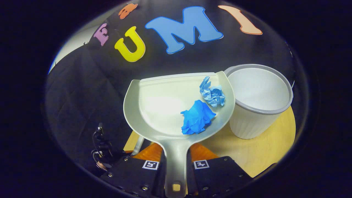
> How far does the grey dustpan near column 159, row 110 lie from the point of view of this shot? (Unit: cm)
around 16.8 cm
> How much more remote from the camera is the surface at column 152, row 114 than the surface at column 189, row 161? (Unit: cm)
around 9.2 cm
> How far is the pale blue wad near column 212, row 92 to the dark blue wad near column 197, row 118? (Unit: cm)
around 6.2 cm
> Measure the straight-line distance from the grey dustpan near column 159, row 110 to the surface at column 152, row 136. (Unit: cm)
around 6.1 cm
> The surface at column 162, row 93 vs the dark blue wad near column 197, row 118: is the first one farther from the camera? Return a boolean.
true
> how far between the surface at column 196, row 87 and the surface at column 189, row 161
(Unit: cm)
around 14.6 cm
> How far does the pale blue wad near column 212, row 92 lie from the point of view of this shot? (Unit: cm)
around 15.4 cm
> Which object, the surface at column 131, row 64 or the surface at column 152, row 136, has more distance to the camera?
the surface at column 131, row 64
